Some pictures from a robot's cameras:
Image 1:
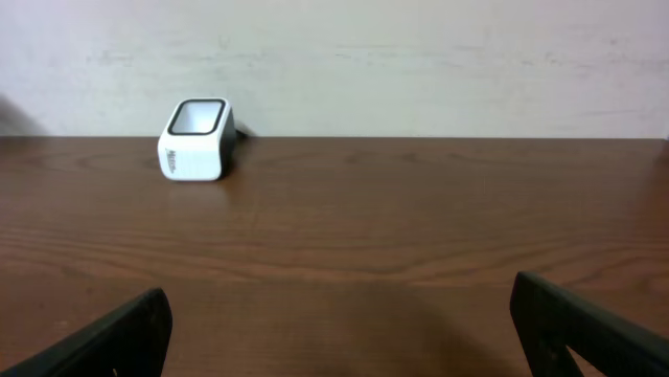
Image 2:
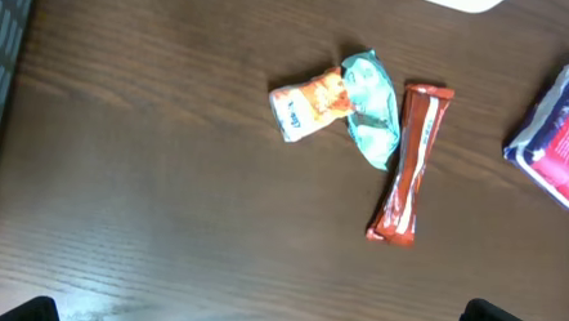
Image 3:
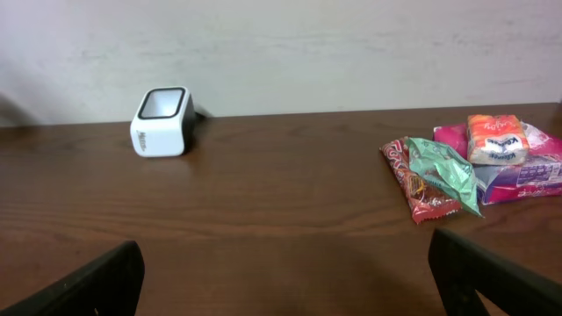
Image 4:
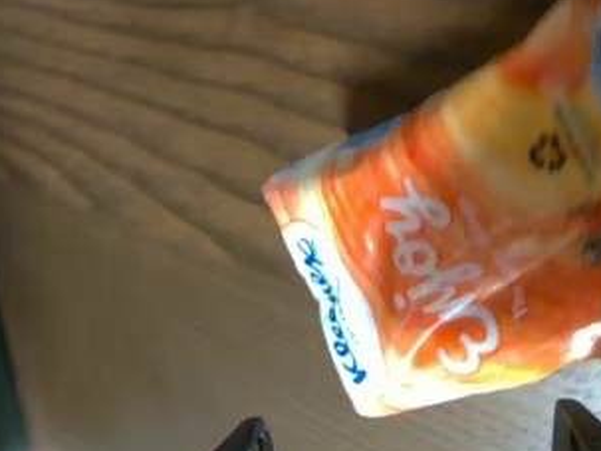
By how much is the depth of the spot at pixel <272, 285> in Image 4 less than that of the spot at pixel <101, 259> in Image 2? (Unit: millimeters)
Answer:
201 mm
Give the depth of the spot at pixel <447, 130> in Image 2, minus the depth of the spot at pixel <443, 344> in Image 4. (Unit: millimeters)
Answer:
397 mm
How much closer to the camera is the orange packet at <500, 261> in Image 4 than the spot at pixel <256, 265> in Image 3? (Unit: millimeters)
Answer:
204 mm
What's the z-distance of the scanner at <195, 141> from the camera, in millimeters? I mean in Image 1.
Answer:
455 mm
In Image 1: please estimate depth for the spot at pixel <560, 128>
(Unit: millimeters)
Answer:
577 mm
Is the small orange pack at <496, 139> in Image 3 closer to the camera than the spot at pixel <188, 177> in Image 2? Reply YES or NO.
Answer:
YES
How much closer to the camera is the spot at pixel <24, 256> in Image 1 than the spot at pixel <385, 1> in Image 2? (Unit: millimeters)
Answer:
116 mm
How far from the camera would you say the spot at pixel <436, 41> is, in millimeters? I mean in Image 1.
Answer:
515 mm
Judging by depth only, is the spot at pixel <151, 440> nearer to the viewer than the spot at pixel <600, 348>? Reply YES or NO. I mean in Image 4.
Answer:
NO
